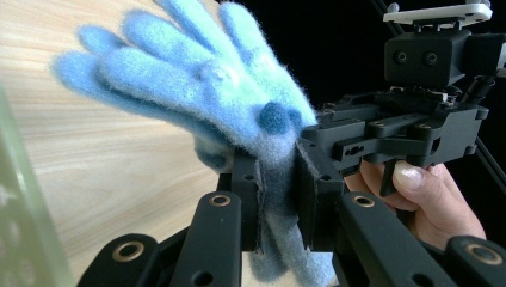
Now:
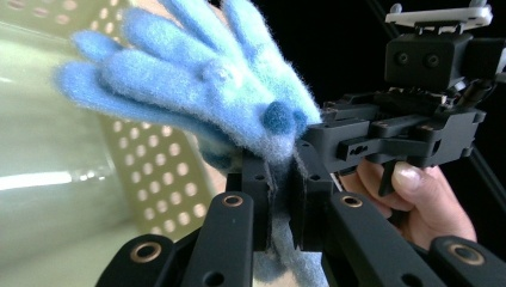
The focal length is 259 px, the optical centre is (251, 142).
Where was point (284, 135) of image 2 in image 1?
moved
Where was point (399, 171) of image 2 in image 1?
moved
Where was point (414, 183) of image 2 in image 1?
moved
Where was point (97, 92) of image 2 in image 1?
moved
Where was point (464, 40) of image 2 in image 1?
moved
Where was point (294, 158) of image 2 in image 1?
moved
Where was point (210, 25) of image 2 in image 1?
moved
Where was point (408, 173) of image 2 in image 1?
moved
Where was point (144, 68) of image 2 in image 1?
moved
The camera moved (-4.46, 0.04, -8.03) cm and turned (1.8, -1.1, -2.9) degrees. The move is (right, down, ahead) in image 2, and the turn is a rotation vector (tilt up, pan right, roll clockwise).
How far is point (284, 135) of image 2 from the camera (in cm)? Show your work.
Match in image 1: it moved, so can't triangulate
Depth by eye ≈ 8.9 cm
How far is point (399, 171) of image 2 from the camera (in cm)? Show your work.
Match in image 1: it moved, so can't triangulate
Depth by eye ≈ 15.0 cm
